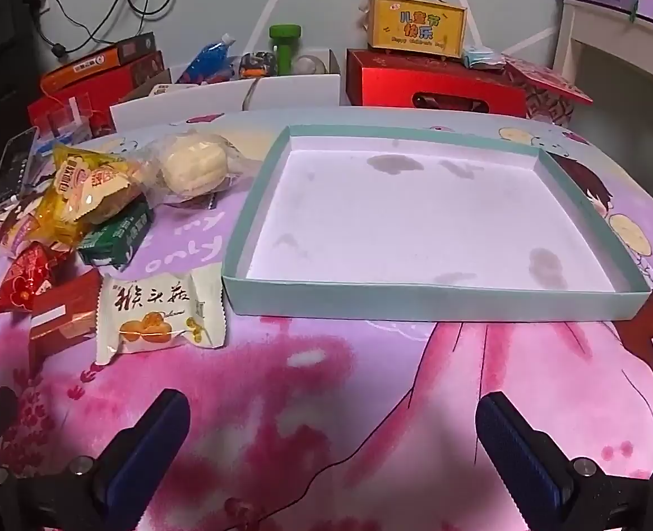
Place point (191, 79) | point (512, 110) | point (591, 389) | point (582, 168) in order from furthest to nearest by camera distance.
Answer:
point (191, 79)
point (512, 110)
point (582, 168)
point (591, 389)

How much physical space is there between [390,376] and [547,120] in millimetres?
771

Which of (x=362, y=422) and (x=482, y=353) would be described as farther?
(x=482, y=353)

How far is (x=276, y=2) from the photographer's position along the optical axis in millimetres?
627

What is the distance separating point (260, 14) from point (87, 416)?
843 mm

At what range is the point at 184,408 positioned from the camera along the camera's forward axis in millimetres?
97

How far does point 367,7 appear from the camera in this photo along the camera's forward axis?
61.2 centimetres

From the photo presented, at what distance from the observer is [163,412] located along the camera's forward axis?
0.086m

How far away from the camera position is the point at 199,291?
0.199 meters

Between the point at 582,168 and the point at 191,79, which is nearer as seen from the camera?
the point at 582,168

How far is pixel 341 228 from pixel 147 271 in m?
0.149

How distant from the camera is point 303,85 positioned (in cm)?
49.8

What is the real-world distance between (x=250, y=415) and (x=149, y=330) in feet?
0.241

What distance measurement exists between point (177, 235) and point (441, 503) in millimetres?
256

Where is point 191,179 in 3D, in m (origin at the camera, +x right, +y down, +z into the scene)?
(-0.107, -0.070, 0.256)

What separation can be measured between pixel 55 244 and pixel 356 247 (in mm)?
260

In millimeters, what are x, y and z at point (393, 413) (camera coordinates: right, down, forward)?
(33, 71, 154)

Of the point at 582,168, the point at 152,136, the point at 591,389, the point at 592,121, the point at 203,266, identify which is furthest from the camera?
the point at 592,121

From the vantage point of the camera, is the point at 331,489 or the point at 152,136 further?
the point at 152,136

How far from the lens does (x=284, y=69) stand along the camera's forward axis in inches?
27.76

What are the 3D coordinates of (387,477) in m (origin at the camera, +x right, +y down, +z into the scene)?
(0.027, 0.093, 0.130)

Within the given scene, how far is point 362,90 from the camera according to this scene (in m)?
0.532

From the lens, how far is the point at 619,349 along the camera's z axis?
0.164m
